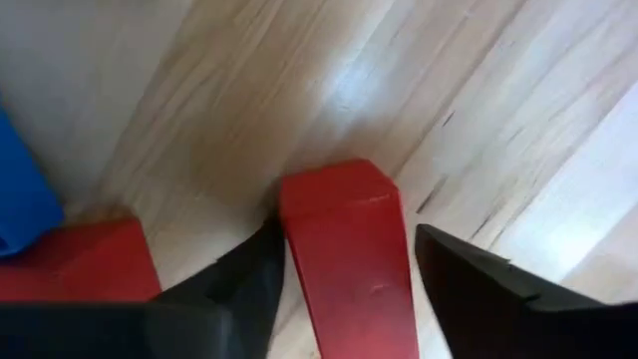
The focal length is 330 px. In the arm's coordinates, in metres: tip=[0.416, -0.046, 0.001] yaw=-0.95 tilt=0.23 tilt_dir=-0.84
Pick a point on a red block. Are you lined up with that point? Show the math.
Red block: pixel (343, 248)
Going straight down, the gripper lands at: (357, 238)
Error right in the picture ≈ -0.012 m
Error up in the picture ≈ 0.012 m, ignoring height (the point only appears below the landing spot because of the viewpoint)
Picture right, in the arm's axes = (cos(yaw), sin(yaw)) = (cos(-0.95), sin(-0.95)) = (0.582, -0.813)
Picture up, in the arm's axes = (-sin(yaw), cos(yaw)) = (0.813, 0.582)
Move = error right * picture right + error up * picture up = -0.012 * (0.582, -0.813) + 0.012 * (0.813, 0.582) = (0.003, 0.017) m
Goal = tip + move = (0.416, -0.046) + (0.003, 0.017) = (0.419, -0.029) m
Length of the move = sqrt(0.003^2 + 0.017^2) = 0.017 m
Lined up (within 0.02 m)? 0.017 < 0.02, so yes
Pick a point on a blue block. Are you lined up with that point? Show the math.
Blue block: pixel (20, 199)
Going straight down, the gripper lands at: (357, 238)
Error right in the picture ≈ -0.089 m
Error up in the picture ≈ 0.023 m
Picture right, in the arm's axes = (cos(yaw), sin(yaw)) = (cos(-0.95), sin(-0.95)) = (0.582, -0.813)
Picture up, in the arm's axes = (-sin(yaw), cos(yaw)) = (0.813, 0.582)
Move = error right * picture right + error up * picture up = -0.089 * (0.582, -0.813) + 0.023 * (0.813, 0.582) = (-0.033, 0.086) m
Goal = tip + move = (0.416, -0.046) + (-0.033, 0.086) = (0.383, 0.040) m
Length of the move = sqrt((-0.033)^2 + 0.086^2) = 0.092 m
Lined up (within 0.02 m)? 0.092 >= 0.02, so no
